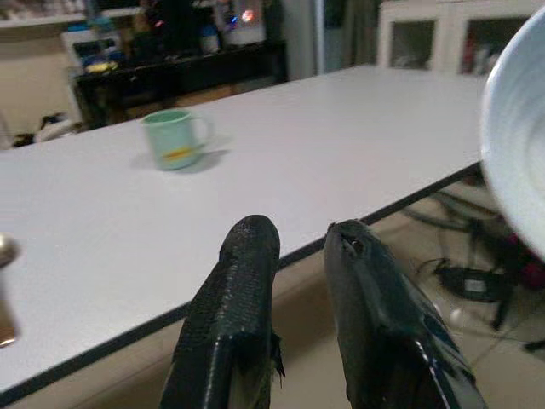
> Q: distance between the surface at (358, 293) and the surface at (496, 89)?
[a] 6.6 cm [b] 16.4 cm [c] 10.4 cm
[b]
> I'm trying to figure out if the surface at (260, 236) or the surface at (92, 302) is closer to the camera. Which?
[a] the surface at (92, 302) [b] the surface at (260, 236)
[b]
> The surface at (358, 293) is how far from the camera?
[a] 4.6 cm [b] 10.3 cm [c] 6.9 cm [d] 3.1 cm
[c]
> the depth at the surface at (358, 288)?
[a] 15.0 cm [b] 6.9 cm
[b]
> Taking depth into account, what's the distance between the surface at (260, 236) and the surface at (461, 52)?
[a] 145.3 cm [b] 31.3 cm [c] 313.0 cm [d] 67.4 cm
[a]
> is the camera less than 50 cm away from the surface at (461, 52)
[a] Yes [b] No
[b]
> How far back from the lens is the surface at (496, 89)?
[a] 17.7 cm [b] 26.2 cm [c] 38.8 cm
[a]
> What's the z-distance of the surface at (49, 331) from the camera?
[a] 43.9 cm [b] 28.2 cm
[b]
